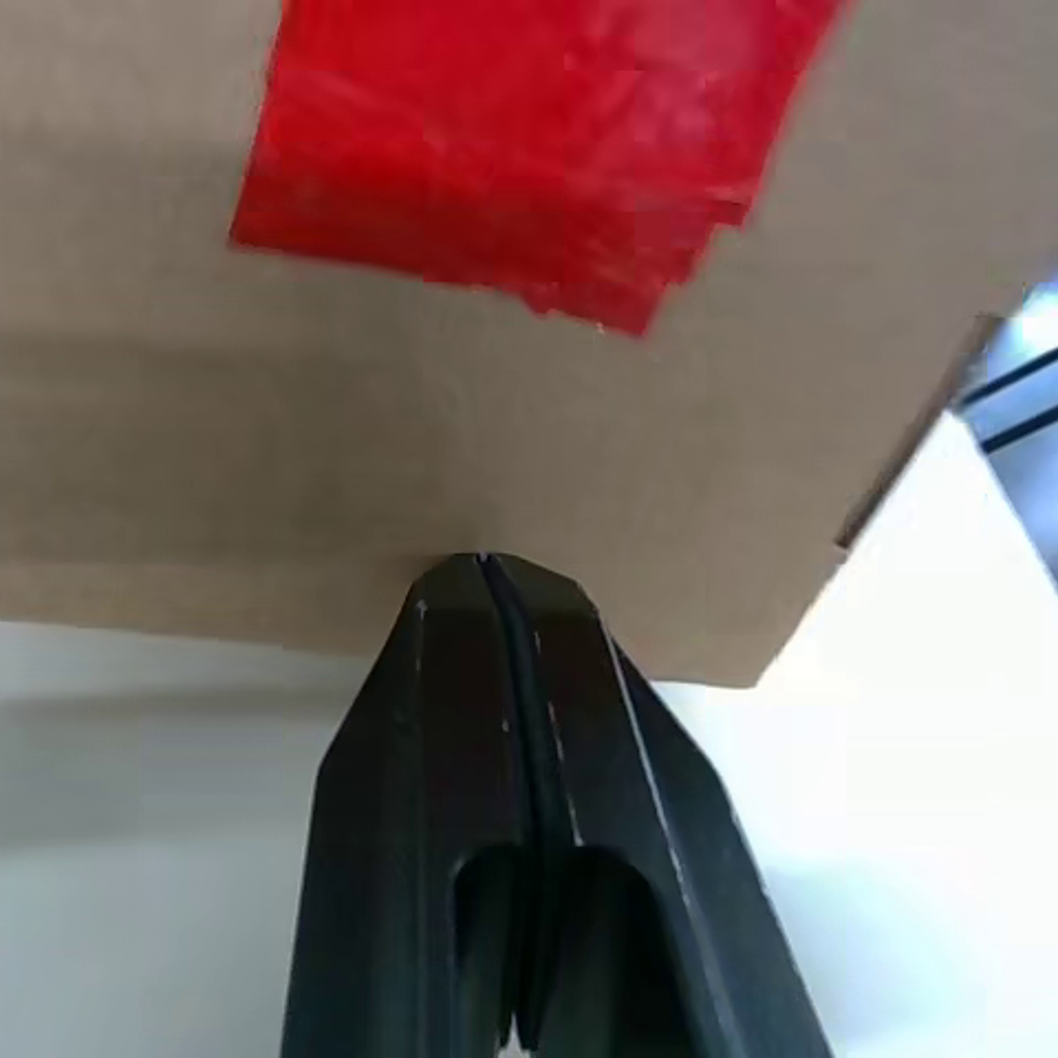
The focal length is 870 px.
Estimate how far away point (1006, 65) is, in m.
0.069
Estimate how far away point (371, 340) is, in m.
0.077
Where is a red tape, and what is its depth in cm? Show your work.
Position in the image: (534, 144)
Endpoints: (271, 62), (763, 174)
Apparent size = √((763 - 271)² + (174 - 62)²) = 505 px
Real size ≈ 4.1 cm
Distance from the camera = focal length × real size / apparent size = 870 × 4.1 / 505 = 7.1 cm
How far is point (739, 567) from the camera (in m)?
0.100
